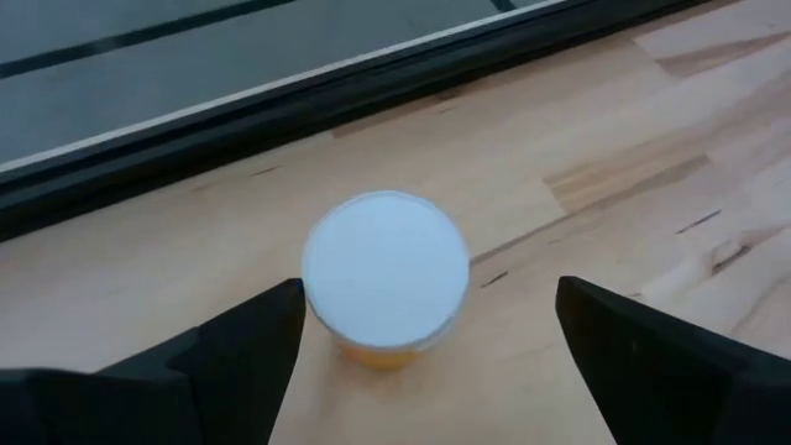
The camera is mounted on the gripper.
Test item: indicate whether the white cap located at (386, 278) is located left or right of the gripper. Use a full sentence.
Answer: From the hand's current position, the white cap located at (386, 278) is to the left.
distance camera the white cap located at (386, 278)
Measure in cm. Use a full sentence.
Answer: The camera is separated from the white cap located at (386, 278) by 10.6 centimeters.
